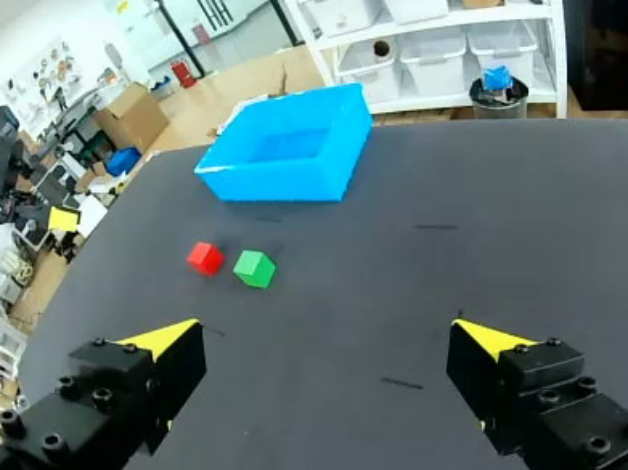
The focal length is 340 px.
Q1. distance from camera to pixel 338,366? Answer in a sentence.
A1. From the lens, pixel 338,366 is about 286 millimetres away.

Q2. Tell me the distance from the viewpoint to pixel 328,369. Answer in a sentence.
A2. The depth of pixel 328,369 is 288 millimetres.

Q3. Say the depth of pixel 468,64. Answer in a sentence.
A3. In this image, the depth of pixel 468,64 is roughly 1263 millimetres.

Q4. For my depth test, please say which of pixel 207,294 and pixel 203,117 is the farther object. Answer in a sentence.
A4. In this photo, of pixel 207,294 and pixel 203,117, the more distant one is pixel 203,117.

